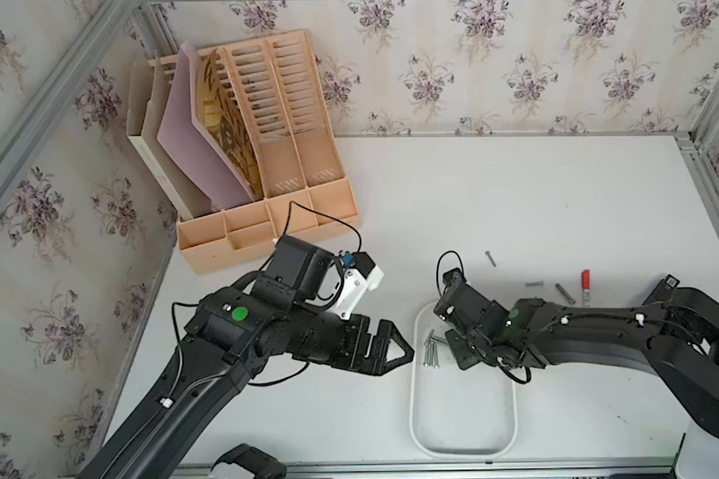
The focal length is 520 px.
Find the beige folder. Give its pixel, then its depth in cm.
(146, 109), 84.4 cm
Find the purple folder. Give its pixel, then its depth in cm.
(183, 140), 85.7 cm
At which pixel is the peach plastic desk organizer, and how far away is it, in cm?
(277, 86), 109.3 cm
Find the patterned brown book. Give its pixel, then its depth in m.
(216, 93), 1.024 m
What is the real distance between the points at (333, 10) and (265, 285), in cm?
65.9
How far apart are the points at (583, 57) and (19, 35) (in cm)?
98.7
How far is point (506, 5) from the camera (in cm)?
103.5
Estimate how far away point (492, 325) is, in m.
0.703
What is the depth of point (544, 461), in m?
0.801
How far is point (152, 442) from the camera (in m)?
0.428
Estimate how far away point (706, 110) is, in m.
1.212
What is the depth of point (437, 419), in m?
0.825
